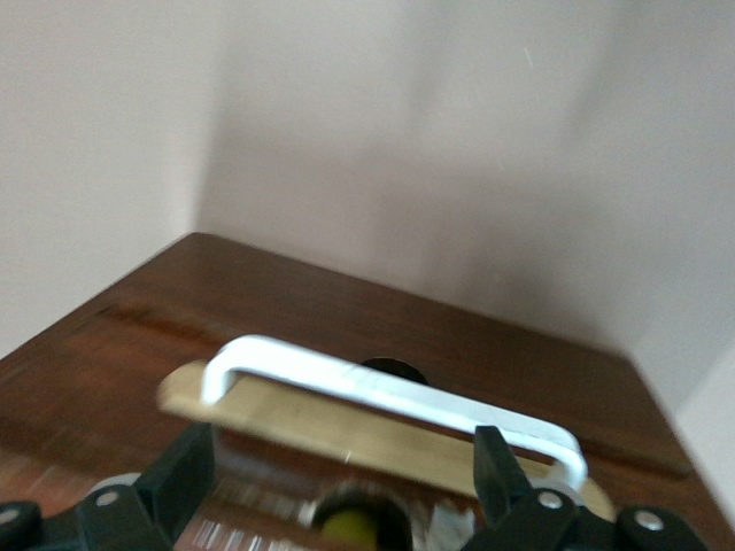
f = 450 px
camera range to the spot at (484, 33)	25.0 centimetres
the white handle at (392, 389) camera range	18.4 centimetres
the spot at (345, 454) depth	18.1 centimetres
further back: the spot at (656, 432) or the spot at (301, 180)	The spot at (301, 180)
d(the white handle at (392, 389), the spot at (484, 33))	20.4 centimetres
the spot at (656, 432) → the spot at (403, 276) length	18.1 centimetres
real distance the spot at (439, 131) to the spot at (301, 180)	9.8 centimetres
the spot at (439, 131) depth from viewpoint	27.8 centimetres
